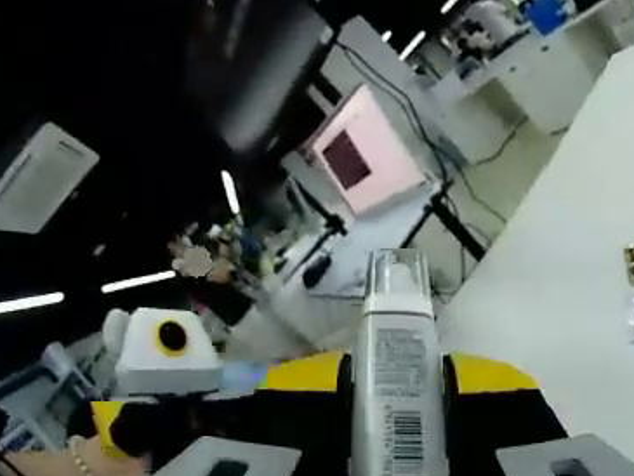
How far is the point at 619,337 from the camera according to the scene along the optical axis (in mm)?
244

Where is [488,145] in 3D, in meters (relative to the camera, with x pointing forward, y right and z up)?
(3.421, 1.761, 0.955)

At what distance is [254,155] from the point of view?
980mm

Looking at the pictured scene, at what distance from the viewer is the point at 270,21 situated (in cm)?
54.8

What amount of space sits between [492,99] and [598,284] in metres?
3.712

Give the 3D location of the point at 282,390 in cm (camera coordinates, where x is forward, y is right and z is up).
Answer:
(9.1, -1.1, -4.0)

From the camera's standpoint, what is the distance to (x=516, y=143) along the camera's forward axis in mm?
3142

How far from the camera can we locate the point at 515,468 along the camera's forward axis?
52 mm

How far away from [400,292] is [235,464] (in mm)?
80

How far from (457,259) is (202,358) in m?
2.091

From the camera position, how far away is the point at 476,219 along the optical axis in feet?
8.689

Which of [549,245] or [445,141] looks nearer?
[549,245]

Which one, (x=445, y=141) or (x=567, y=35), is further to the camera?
(x=445, y=141)

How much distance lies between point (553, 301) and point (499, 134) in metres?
3.636

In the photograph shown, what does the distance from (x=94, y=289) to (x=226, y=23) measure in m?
5.404

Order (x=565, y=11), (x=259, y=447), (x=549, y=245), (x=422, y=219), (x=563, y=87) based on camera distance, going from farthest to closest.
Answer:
(x=563, y=87)
(x=565, y=11)
(x=422, y=219)
(x=549, y=245)
(x=259, y=447)

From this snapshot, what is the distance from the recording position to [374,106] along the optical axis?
0.647m

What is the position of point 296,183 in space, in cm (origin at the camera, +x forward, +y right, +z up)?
(139.0, -8.1, 20.5)

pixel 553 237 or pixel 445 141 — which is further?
pixel 445 141

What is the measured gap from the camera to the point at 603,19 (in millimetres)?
1714

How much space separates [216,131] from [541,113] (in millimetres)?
2604

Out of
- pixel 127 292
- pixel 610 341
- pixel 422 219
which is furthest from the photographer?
pixel 127 292

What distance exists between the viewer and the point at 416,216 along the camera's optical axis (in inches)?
24.72
